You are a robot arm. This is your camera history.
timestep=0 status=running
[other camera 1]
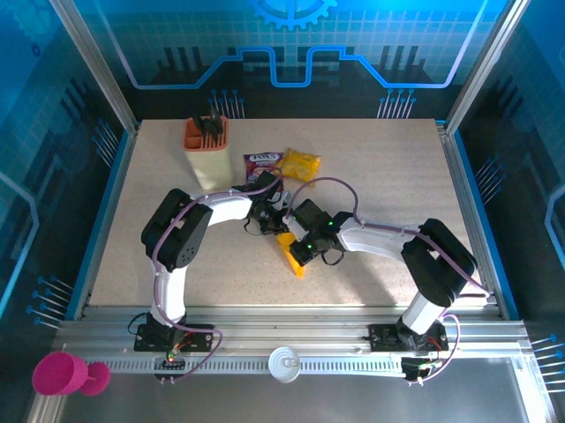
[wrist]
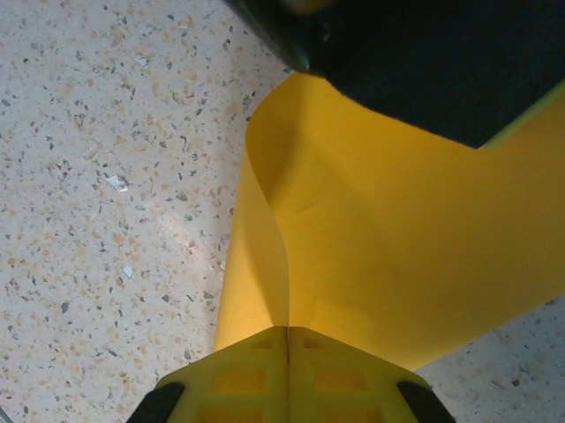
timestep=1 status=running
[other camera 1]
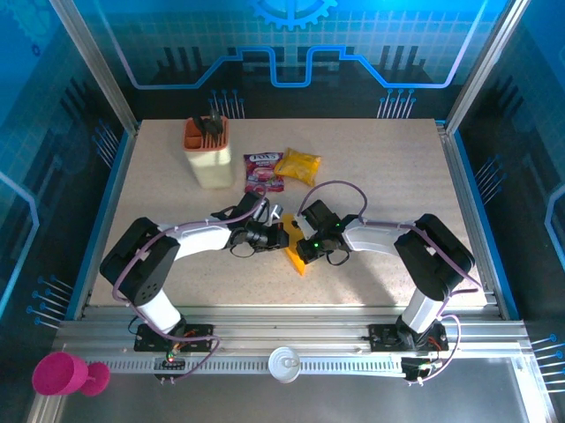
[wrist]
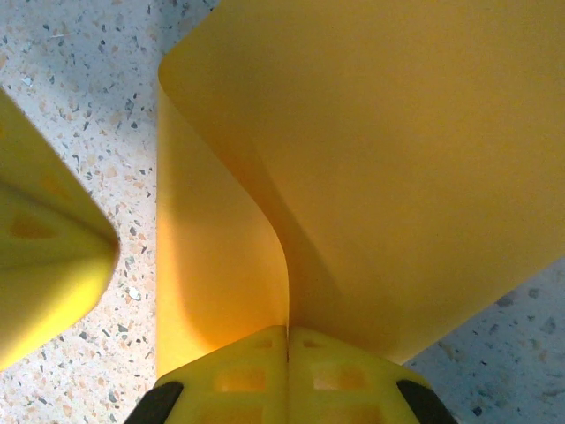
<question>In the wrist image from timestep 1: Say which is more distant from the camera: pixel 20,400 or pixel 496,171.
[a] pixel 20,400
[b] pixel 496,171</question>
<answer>a</answer>
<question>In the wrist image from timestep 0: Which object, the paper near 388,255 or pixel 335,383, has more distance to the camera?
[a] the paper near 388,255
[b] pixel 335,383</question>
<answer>a</answer>
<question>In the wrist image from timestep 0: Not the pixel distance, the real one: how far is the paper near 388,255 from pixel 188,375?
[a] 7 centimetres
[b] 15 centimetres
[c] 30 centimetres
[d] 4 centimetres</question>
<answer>a</answer>
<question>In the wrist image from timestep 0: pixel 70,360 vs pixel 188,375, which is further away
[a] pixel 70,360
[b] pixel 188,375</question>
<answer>a</answer>
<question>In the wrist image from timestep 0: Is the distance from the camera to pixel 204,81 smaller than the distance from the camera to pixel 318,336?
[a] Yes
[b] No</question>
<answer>b</answer>
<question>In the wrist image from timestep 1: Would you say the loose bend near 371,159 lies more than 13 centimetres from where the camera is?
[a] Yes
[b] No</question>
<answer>b</answer>
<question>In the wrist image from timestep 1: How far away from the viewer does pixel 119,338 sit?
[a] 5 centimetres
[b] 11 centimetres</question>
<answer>b</answer>
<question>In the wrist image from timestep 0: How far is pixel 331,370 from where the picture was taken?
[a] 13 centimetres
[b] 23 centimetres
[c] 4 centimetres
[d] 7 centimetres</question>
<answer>d</answer>
